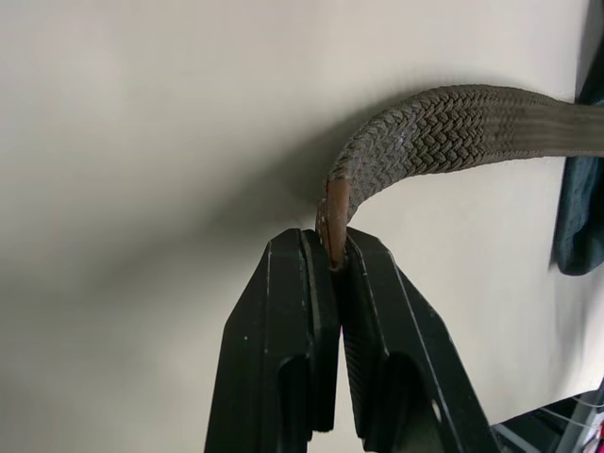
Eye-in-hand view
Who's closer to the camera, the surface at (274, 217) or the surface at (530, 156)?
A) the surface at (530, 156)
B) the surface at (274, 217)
B
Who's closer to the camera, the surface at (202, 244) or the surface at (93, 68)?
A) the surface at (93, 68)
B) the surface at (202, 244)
A
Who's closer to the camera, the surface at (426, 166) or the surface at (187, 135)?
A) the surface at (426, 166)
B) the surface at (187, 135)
B
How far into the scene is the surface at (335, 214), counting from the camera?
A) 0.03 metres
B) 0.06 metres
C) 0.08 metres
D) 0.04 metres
C
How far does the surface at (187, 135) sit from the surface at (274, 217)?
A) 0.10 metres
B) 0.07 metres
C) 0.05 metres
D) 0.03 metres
D
